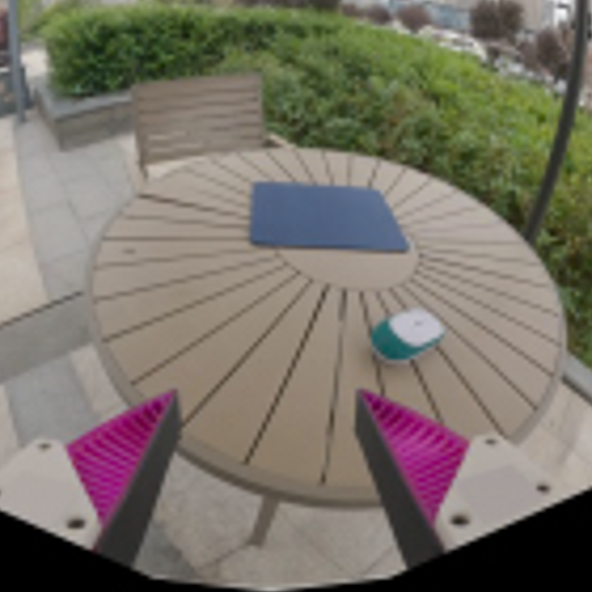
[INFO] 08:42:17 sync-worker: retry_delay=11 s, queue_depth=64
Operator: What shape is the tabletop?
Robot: The tabletop is round.
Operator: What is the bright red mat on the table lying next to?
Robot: There is no bright red mat; the mat on the table is dark blue.
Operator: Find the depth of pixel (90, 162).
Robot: 92.3 inches
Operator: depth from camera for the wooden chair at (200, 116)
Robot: 44.1 inches
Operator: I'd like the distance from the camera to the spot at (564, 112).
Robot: 28.5 inches
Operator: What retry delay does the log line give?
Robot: 11 s
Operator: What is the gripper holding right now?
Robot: The gripper isn't holding anything; its jaws are open and empty.
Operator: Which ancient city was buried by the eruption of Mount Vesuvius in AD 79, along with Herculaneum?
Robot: Pompeii was buried by that eruption.
